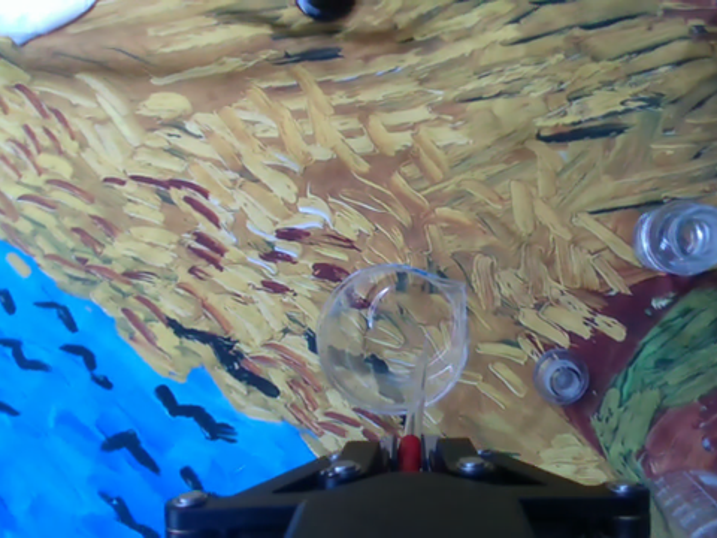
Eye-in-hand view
### Compared to 1.9 centimeters, is the small vial wider?
Yes.

### i need the depth for the small vial
Give it in centimeters.
Somewhere near 47.2 centimeters.

